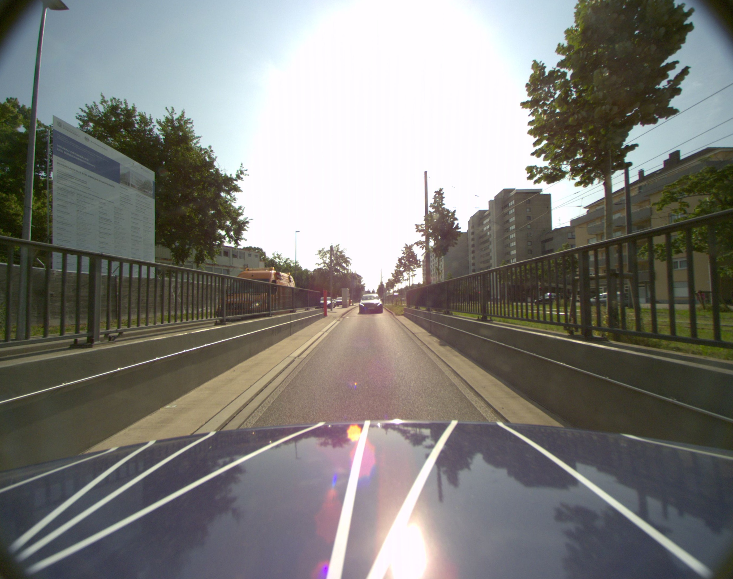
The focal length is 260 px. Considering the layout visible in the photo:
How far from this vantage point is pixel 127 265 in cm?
1417

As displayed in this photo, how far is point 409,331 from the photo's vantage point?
9954 millimetres

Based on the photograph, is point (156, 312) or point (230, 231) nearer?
point (156, 312)

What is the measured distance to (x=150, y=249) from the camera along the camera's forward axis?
15642mm

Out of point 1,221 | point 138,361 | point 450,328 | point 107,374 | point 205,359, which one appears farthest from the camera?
point 1,221

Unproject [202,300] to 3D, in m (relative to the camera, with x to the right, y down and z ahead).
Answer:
(-3.00, 0.16, 4.68)

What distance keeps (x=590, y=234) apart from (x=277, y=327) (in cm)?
5535

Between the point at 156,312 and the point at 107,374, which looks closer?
the point at 107,374

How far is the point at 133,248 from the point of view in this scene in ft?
47.6

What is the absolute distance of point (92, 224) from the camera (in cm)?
1248

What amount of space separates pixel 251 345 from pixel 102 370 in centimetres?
341

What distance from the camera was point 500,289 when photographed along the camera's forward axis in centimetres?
453

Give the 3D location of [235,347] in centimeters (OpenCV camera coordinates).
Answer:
(-275, 114, 536)

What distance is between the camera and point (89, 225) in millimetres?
12312

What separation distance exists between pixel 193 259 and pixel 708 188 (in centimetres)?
5355

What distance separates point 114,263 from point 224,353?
13.8m

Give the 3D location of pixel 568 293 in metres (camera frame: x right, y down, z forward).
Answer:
(2.30, 0.01, 2.95)

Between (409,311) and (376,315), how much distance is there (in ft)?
13.7

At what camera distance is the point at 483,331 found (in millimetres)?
4705

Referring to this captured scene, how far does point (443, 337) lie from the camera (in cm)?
734

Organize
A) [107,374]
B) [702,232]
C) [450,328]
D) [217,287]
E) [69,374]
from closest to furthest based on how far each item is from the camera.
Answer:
[69,374] < [107,374] < [217,287] < [450,328] < [702,232]

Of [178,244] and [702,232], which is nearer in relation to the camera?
[702,232]

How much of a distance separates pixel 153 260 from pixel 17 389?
1750cm
